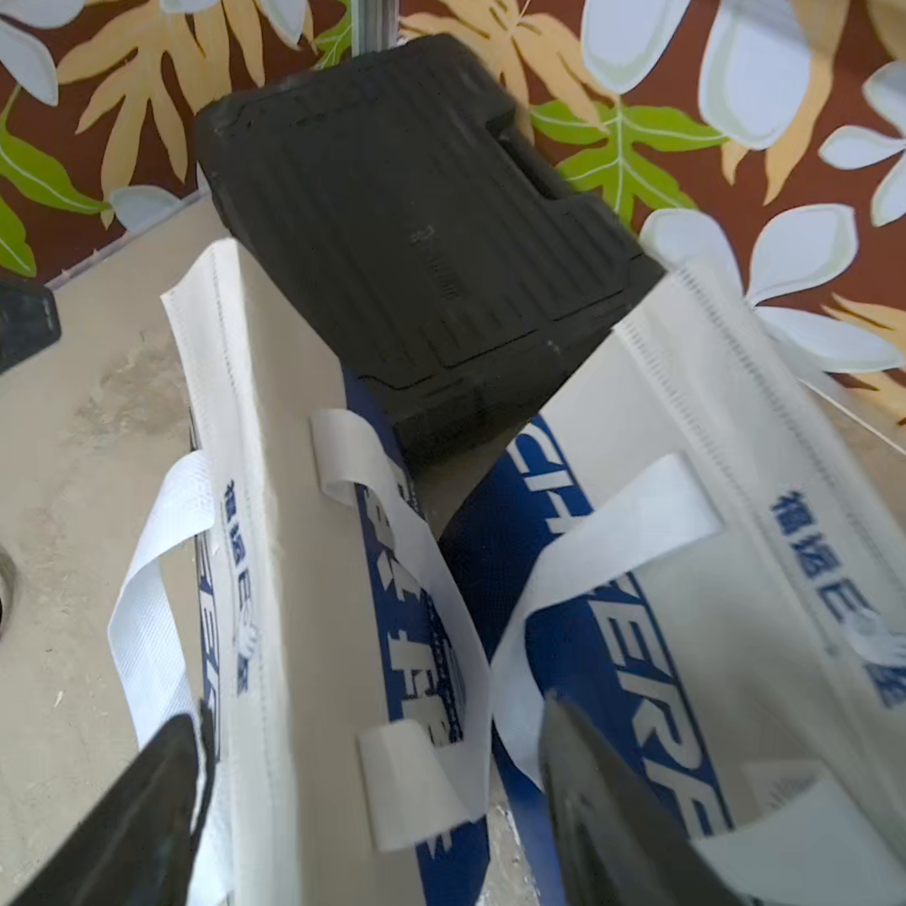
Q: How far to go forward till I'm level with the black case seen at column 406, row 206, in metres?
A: 0.410 metres.
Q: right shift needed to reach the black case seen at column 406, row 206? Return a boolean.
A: True
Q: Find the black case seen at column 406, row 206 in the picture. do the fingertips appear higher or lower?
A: Lower.
